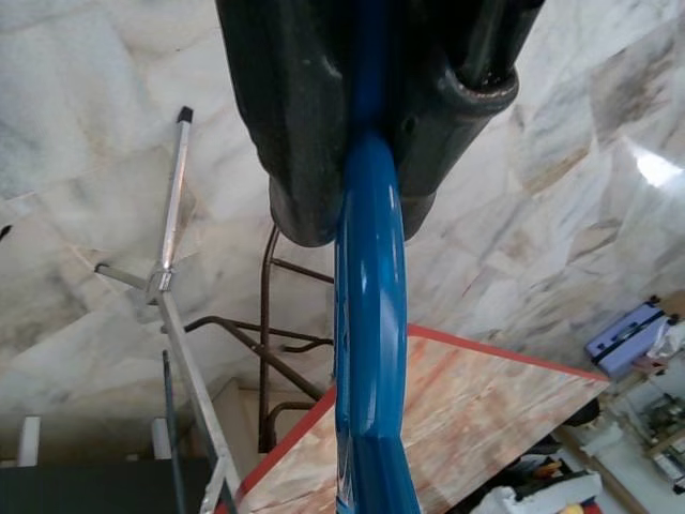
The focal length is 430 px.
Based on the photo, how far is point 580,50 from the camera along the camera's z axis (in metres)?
1.234

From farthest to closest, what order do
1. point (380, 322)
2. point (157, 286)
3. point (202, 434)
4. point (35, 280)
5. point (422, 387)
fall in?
point (35, 280), point (157, 286), point (202, 434), point (422, 387), point (380, 322)

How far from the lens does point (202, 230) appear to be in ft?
3.602

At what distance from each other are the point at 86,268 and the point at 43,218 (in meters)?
0.160

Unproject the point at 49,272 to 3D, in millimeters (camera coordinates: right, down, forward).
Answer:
(-699, 27, 1011)

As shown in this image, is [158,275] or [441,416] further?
[158,275]

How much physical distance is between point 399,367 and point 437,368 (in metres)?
0.431

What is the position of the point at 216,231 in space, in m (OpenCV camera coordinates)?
(-0.329, -0.077, 1.117)

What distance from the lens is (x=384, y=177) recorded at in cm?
6.4

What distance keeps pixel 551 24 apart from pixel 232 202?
3.168 feet

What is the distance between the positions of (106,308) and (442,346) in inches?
40.24

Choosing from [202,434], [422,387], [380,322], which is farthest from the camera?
[202,434]

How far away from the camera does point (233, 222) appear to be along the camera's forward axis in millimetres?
1118

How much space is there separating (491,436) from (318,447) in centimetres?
36.8

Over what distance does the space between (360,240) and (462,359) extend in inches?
17.79

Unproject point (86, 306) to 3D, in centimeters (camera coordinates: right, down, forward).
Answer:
(-67.4, 12.0, 111.5)

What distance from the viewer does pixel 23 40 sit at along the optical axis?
72.6cm

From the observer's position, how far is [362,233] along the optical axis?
0.208 feet

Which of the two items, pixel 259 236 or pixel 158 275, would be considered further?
pixel 259 236

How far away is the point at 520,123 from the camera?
1.312m

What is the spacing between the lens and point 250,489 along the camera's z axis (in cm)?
52.7

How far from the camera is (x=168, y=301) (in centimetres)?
76.6
